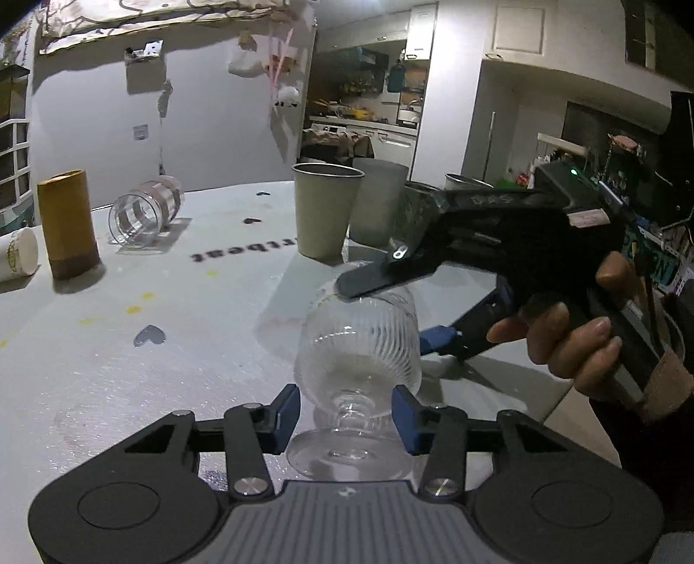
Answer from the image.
Q: How far off is the surface at (x=577, y=215) from the surface at (x=568, y=536)? Use mm. Leave out the unit.
A: 147
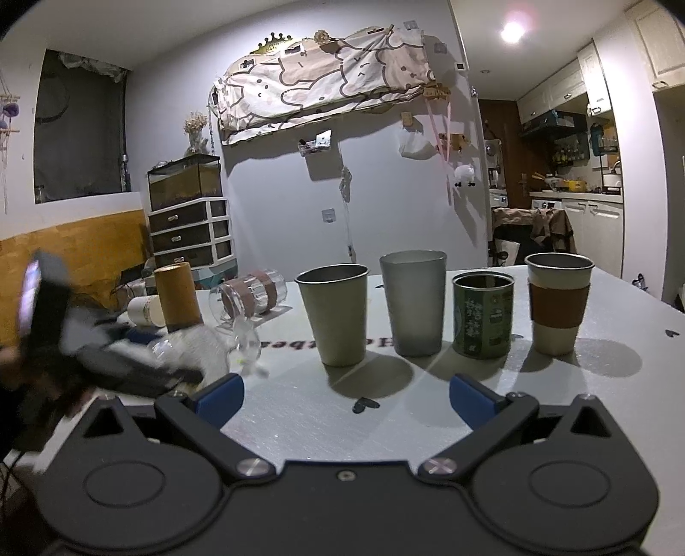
Q: How far off is the surface at (x=518, y=187) from the surface at (x=277, y=394)? Use mm. Leave out the unit.
A: 3445
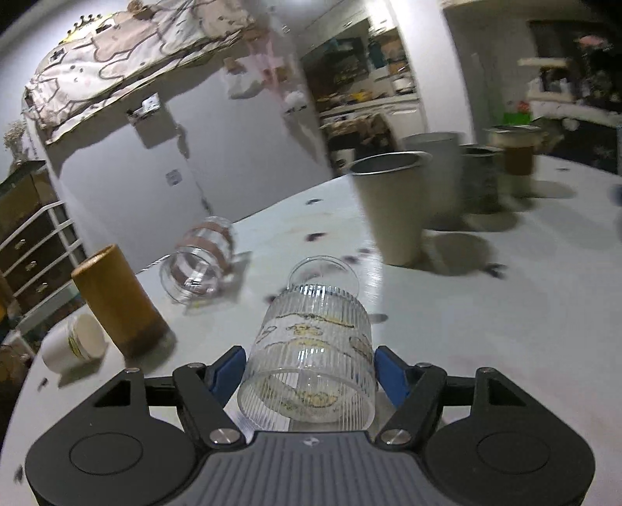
Q: How far off is the surface at (x=306, y=223) from the surface at (x=250, y=170)? Use mm. Leave out the unit.
A: 778
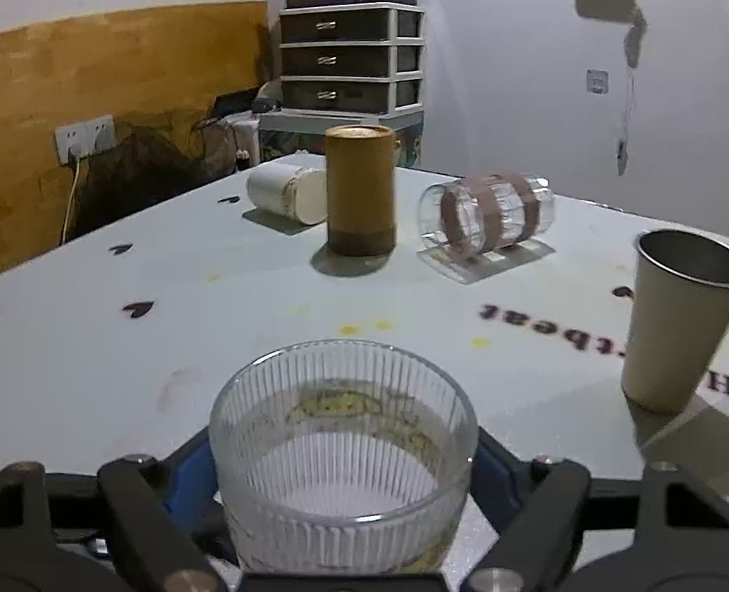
Q: How far off is the surface at (x=454, y=87) from the surface at (x=278, y=251)? Use mm. Leave out the unit.
A: 953
